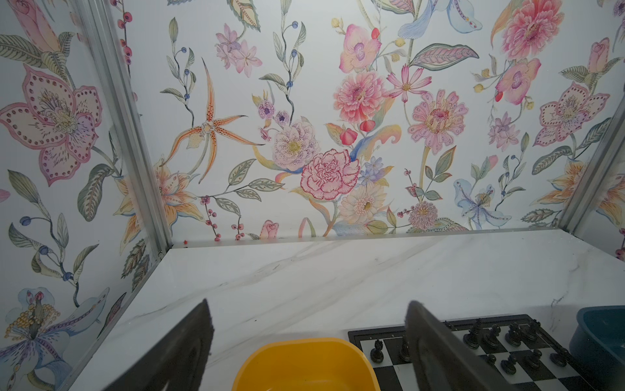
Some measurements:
jaw tips to the small black pawn seen at x=376, y=354 forward along the approach axis (m) = 0.115
end effector approach offset of the yellow tray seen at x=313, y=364 (m) = 0.103
the small black pawn seen at x=376, y=354 in-plane TCP correction (m) = right: 0.096 / down: 0.243
the yellow tray lateral displacement from the jaws (m) = right: 0.007
